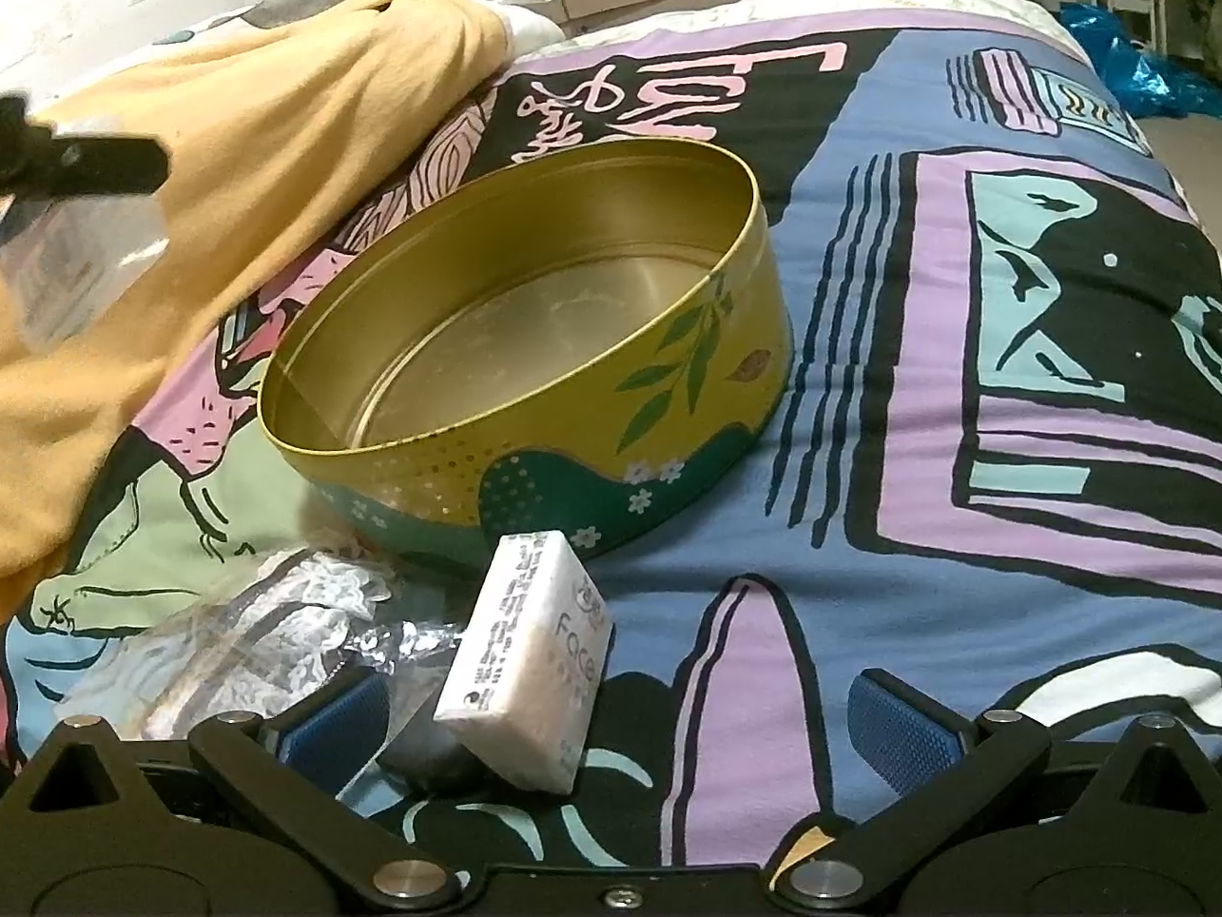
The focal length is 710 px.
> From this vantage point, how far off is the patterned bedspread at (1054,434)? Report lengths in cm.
25.5 cm
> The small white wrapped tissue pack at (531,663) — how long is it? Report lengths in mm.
80 mm
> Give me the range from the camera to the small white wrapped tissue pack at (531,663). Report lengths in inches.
8.1 in
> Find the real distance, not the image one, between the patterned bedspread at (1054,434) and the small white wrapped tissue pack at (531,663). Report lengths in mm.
226 mm
